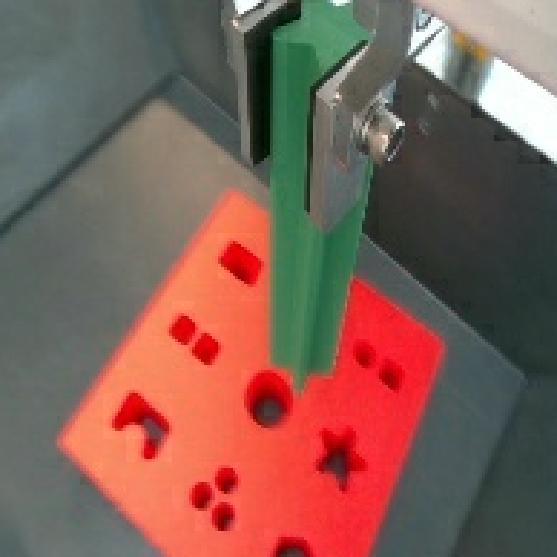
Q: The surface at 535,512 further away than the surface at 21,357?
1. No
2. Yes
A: 1
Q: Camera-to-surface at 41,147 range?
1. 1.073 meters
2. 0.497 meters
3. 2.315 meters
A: 2
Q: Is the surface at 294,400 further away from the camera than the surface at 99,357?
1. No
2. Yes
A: 1
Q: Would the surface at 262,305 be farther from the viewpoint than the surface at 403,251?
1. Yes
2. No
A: 2
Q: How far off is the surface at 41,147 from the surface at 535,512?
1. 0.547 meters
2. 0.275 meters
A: 1
